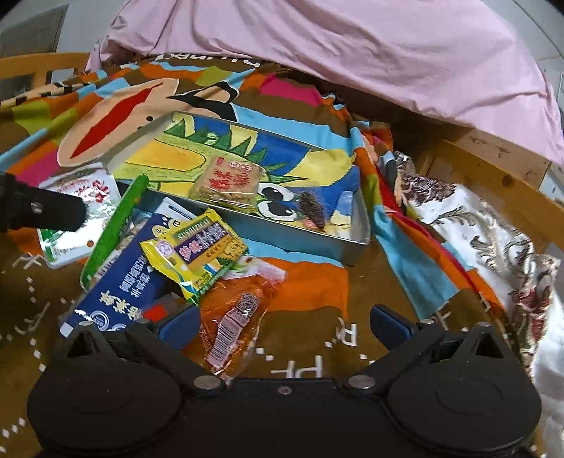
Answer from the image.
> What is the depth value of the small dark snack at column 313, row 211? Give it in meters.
Around 0.336m
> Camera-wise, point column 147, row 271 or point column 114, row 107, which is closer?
Point column 147, row 271
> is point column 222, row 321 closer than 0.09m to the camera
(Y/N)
N
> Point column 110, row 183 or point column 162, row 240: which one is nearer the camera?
Point column 162, row 240
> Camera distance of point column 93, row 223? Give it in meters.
Around 0.202m
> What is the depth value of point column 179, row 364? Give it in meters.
Around 0.061m
